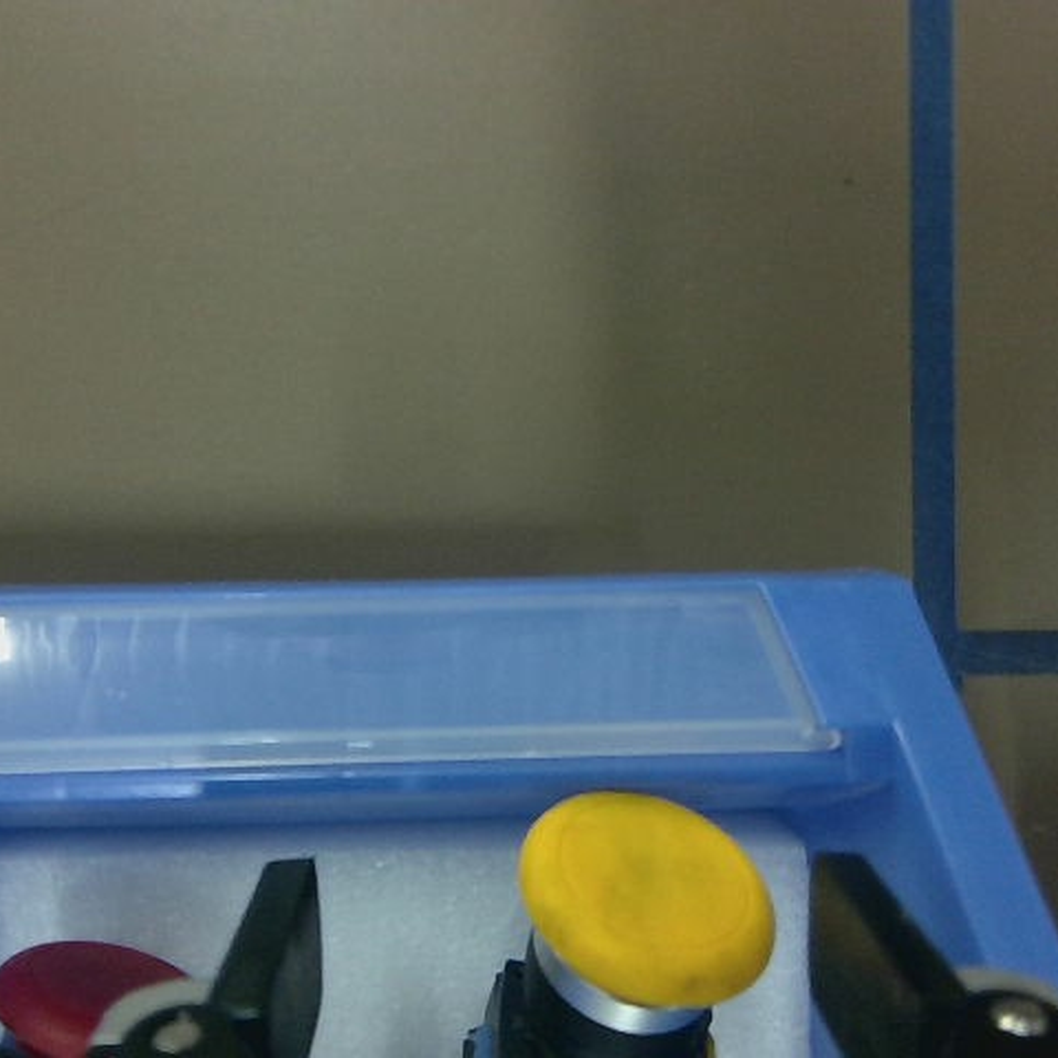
Q: If the red button at column 56, row 990 stays put and the yellow button at column 642, row 893 is nudged so they touch, which way is the yellow button at column 642, row 893 nudged, left or right, as the camera sees it?
a: right b: left
A: b: left
Q: If the two vertical halves of the frame changed places, would the red button at column 56, row 990 be found to the right of the centre line?
a: no b: yes
A: b: yes
